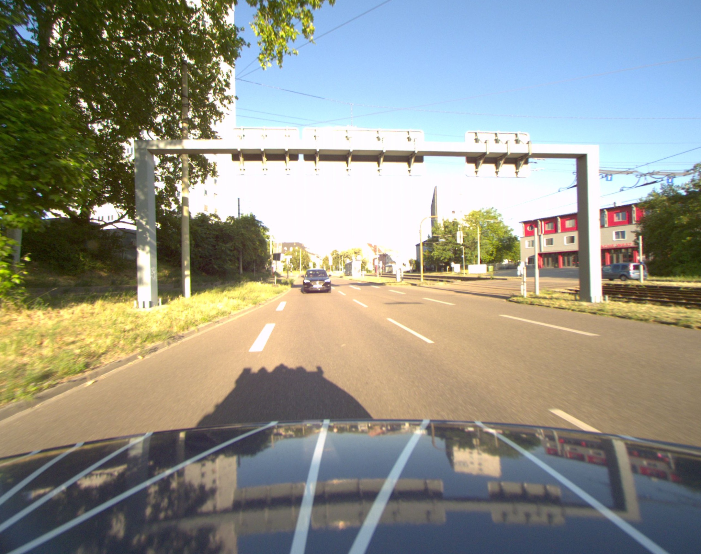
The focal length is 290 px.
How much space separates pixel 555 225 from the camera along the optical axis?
7228cm

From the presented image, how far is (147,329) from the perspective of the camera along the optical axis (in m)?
6.78

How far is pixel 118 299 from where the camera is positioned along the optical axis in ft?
33.8

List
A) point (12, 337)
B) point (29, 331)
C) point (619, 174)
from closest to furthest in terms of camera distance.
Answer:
1. point (12, 337)
2. point (29, 331)
3. point (619, 174)

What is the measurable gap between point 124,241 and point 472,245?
77712 mm

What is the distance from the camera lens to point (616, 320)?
31.2 feet

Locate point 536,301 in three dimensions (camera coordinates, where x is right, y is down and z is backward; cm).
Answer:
(771, 104, -1311)

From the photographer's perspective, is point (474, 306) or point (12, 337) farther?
point (474, 306)

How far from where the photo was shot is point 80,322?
289 inches

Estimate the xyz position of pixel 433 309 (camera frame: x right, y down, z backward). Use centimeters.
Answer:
(302, 122, -1130)

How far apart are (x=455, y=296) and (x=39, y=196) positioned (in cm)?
1718

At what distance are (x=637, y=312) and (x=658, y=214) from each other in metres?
43.0

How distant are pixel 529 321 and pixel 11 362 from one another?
11.6 m

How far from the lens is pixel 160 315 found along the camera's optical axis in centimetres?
894

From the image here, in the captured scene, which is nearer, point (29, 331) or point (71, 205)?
point (29, 331)

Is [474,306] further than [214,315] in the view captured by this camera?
Yes

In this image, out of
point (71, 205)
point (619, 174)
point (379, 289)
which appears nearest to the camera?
point (71, 205)

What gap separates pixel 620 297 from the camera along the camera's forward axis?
14512 millimetres

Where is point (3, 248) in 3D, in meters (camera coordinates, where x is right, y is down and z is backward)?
(-7.17, -0.59, -5.48)

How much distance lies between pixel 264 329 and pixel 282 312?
3050 millimetres

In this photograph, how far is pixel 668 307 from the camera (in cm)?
1139

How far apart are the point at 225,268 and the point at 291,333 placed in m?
21.4

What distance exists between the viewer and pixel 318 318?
10.0 m
